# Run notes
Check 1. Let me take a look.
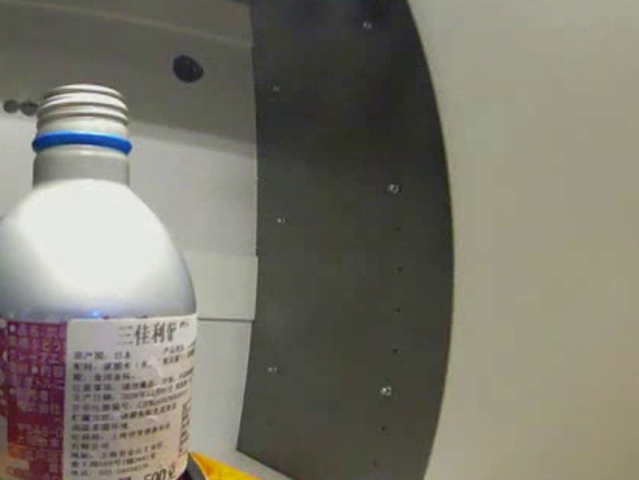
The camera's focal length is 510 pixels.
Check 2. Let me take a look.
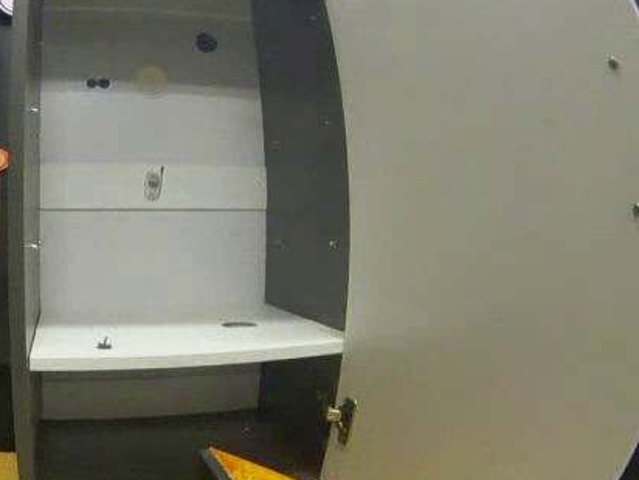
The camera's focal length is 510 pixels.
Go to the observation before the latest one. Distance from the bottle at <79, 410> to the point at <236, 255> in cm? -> 40.2 centimetres
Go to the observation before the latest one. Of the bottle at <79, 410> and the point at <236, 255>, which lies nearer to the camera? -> the bottle at <79, 410>
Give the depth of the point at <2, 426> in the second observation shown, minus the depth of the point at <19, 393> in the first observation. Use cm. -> 59.0 centimetres
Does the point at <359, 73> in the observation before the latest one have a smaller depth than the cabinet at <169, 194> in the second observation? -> yes
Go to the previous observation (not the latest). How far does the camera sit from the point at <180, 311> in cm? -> 10.8 centimetres
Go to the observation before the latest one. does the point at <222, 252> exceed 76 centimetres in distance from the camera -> no
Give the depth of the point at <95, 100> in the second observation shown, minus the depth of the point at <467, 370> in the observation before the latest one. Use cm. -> 36.9 centimetres
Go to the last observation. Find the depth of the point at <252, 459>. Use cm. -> 56.7 centimetres
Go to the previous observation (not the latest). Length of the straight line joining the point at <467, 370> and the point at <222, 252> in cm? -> 29.0 centimetres
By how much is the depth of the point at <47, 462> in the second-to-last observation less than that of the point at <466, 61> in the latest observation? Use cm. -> 28.1 centimetres
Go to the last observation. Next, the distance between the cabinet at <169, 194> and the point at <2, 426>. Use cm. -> 54.8 centimetres
